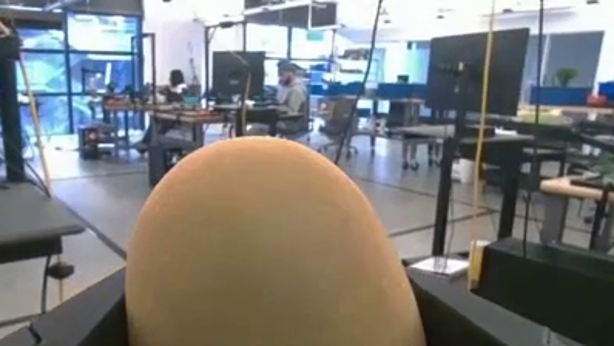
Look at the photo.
Quick sanity check: the point at <159, 158> more than 10m out from the camera? Answer yes or no. -> no
Quick sanity check: the point at <443, 64> more than 5m out from the camera? Answer yes or no. -> no
Quick sanity check: the point at <329, 172> more than 0.04m out from the camera? Answer yes or no. -> yes
